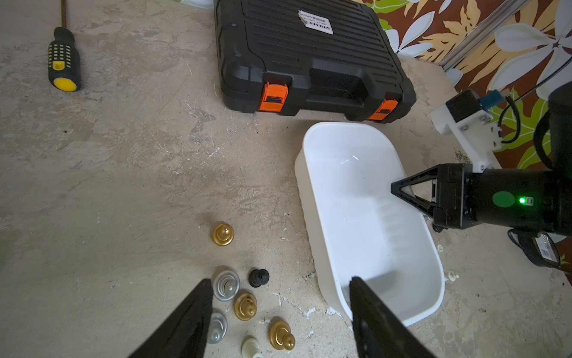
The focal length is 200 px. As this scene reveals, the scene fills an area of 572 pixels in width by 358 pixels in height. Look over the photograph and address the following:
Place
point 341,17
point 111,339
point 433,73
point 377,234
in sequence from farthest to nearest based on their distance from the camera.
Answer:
point 433,73 → point 341,17 → point 377,234 → point 111,339

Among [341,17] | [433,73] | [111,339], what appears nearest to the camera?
[111,339]

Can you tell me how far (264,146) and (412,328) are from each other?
1.081 feet

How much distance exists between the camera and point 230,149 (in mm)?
297

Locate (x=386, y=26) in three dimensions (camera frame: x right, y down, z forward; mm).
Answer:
(286, -388, 556)

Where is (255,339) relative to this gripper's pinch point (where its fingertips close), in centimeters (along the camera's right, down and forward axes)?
(-3.1, 11.8, 12.6)

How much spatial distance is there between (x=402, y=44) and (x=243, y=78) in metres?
0.604

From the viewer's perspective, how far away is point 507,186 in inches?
7.76

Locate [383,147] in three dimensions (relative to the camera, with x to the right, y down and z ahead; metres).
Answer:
(0.159, -0.042, 0.321)

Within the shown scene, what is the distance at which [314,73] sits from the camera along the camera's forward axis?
331 mm

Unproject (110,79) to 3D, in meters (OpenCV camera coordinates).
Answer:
(-0.241, -0.126, 0.279)

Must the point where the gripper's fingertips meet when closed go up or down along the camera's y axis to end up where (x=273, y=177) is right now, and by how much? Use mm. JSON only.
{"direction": "up", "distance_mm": 48}

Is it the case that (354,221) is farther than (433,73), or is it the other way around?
(433,73)

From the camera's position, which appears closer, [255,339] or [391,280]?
[255,339]

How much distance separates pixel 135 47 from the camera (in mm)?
311

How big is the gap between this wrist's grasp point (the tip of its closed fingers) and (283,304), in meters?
0.176

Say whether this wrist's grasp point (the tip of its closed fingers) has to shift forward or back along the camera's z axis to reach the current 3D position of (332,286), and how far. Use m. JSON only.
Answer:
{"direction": "forward", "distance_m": 0.119}

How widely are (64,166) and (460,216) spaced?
433 mm

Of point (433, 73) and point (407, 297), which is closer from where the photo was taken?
point (407, 297)

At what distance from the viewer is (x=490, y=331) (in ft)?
1.081

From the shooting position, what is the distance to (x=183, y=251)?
0.230 meters

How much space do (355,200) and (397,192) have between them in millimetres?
63

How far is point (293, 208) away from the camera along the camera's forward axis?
29.4 centimetres

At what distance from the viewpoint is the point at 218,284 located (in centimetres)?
22.0

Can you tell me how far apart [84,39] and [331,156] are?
404mm

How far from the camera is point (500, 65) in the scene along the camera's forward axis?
0.599 metres

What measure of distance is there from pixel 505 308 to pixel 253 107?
1.801 ft
